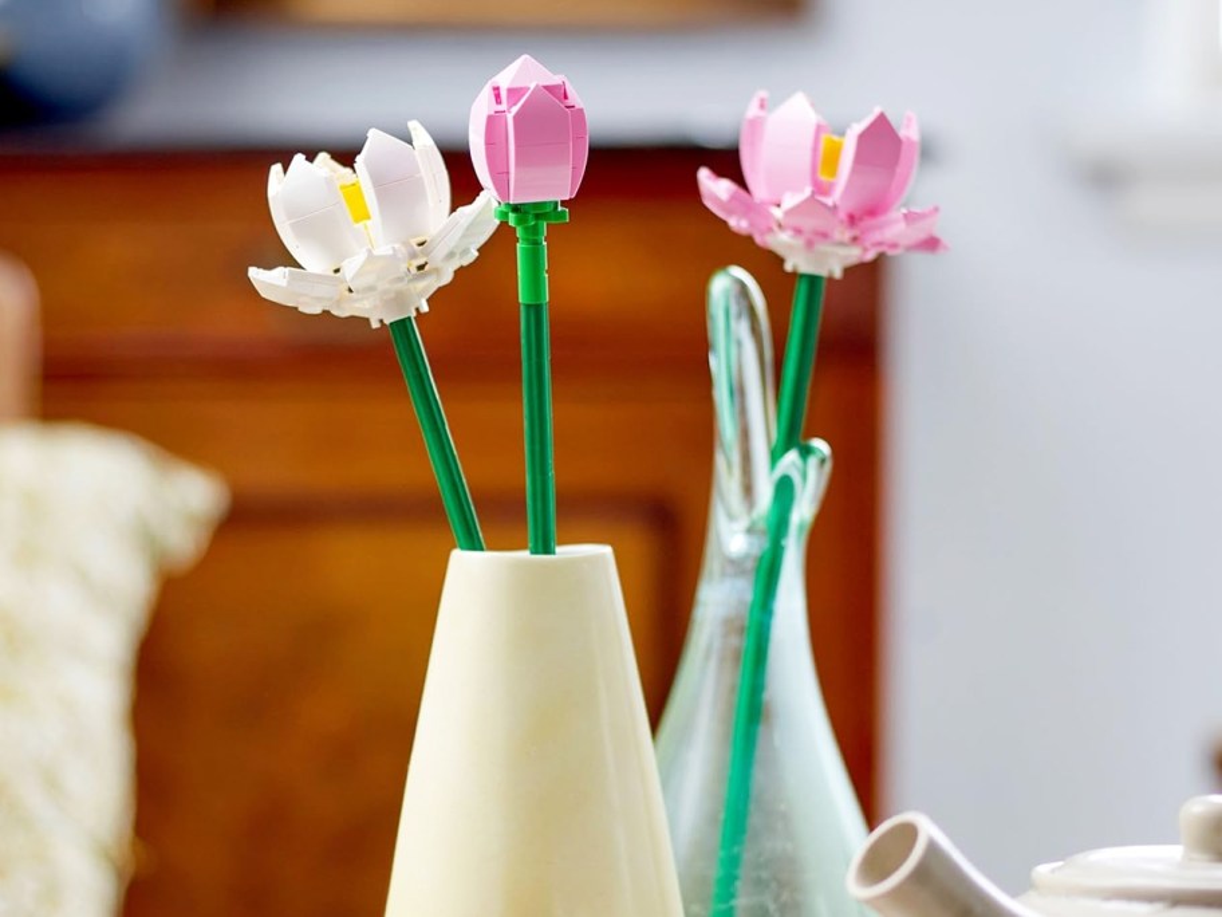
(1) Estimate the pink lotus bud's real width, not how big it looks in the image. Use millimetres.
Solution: 27
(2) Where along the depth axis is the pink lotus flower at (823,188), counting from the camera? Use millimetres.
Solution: 711
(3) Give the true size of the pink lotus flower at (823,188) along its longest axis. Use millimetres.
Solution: 61
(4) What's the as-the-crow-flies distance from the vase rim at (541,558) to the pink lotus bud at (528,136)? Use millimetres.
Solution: 105
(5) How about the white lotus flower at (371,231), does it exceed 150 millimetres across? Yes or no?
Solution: No
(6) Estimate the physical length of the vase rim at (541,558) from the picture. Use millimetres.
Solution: 41
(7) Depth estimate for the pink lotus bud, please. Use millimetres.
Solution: 640
